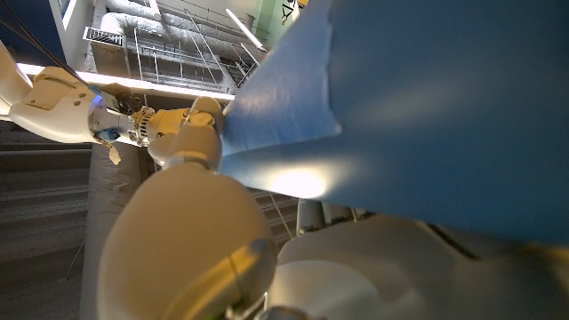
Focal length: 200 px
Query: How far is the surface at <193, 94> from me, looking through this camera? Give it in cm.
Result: The surface at <193, 94> sits about 300.1 centimeters away.
